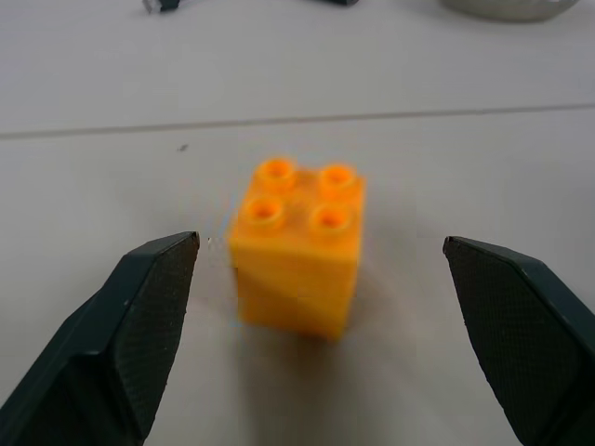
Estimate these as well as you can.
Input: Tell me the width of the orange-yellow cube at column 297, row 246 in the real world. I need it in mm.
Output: 33
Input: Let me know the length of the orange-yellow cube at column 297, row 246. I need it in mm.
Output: 49
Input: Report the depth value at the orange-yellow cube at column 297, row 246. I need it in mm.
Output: 91
